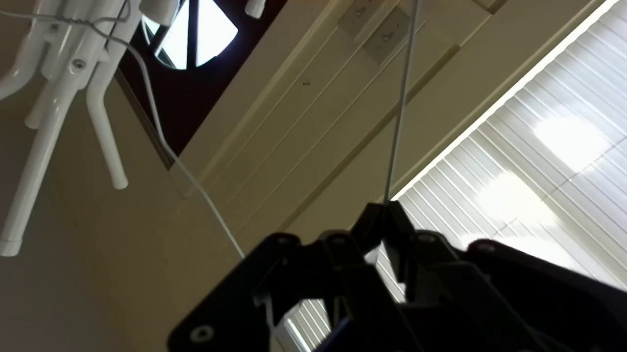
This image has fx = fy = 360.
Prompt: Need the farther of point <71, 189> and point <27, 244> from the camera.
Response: Out of point <71, 189> and point <27, 244>, the one further from the camera is point <71, 189>.

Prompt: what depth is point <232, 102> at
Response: From the lens, point <232, 102> is about 1.051 meters away.

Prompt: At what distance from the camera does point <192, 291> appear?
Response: From the viewpoint of this photo, point <192, 291> is 1.119 meters away.

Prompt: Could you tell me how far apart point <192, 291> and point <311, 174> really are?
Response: The real-world distance between point <192, 291> and point <311, 174> is approximately 0.561 meters.

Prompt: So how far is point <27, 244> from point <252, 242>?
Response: The vector from point <27, 244> to point <252, 242> has a length of 0.895 meters.

